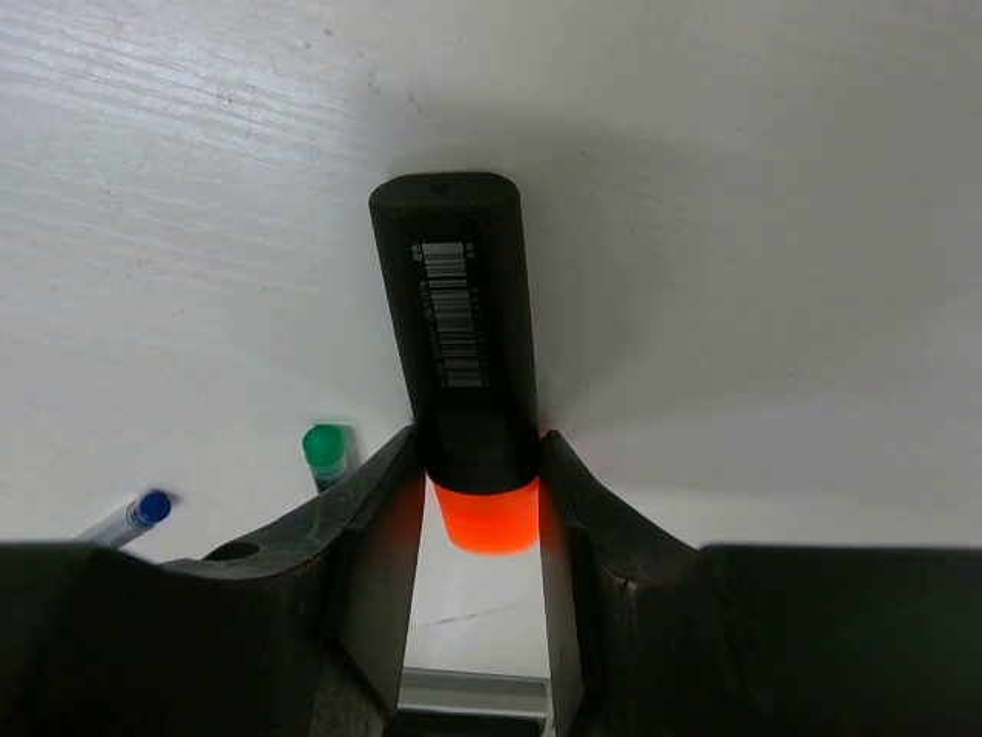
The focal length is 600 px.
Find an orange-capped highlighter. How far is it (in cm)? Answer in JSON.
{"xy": [448, 229], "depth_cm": 9.4}
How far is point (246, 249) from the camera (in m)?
0.108
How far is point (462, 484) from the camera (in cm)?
13.6
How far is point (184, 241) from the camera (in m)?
0.106
